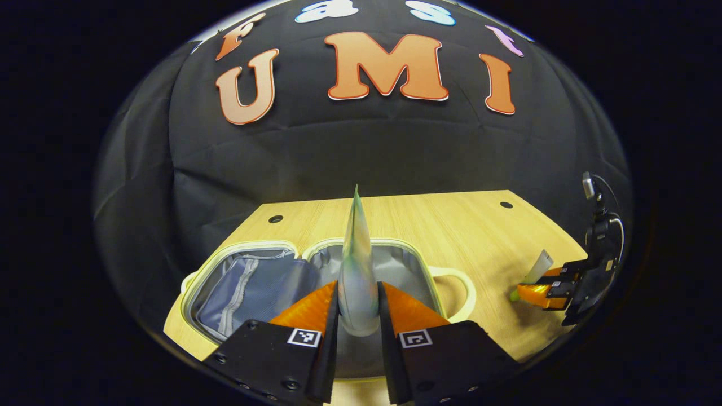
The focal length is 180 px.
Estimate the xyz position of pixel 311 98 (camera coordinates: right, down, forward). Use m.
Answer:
(-0.156, -0.389, 0.461)

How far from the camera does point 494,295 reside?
0.806 ft

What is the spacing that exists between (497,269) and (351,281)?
0.388 m

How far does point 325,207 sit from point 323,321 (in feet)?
1.964

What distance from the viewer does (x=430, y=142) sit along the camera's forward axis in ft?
1.810

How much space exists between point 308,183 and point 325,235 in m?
0.271

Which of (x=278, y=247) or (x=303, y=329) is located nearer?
(x=303, y=329)

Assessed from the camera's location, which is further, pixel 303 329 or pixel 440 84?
pixel 440 84

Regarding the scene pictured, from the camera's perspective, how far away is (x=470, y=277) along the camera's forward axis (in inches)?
12.18

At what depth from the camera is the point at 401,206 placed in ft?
2.089

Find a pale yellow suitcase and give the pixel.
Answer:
(451, 276)

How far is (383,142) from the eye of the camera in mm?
564

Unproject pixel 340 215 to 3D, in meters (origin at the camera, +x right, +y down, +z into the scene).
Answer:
(-0.071, 0.033, 0.615)

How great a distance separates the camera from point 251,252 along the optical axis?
0.367 m

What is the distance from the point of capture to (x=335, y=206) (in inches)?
26.26

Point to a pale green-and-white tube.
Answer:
[356,265]

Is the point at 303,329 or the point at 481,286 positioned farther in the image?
the point at 481,286

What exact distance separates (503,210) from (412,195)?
1.251 ft

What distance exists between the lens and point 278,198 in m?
0.709
